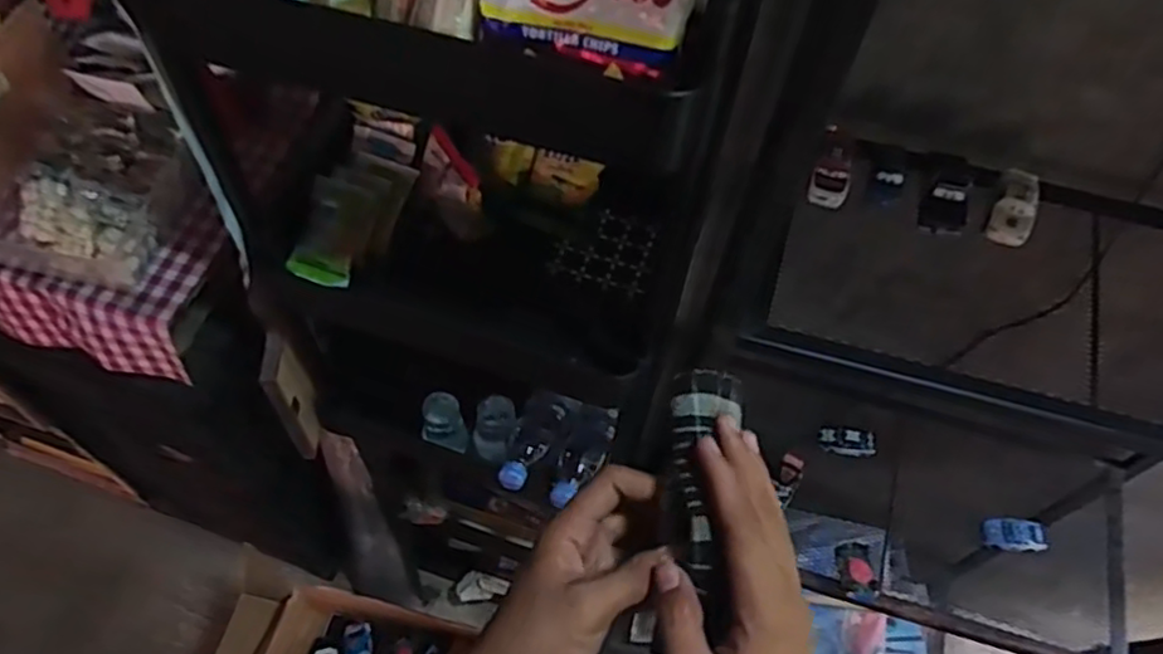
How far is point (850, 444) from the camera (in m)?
0.968
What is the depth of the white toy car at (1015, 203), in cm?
65.4
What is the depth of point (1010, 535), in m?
0.908
